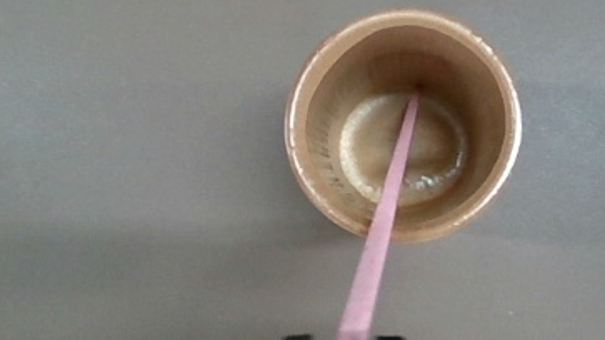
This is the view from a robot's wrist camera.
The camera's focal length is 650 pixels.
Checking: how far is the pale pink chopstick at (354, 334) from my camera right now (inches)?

6.3 in

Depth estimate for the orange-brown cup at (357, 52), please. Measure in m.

0.241 m

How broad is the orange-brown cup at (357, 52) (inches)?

3.1 in

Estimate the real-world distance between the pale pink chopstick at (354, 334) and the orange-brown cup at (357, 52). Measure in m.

0.114 m

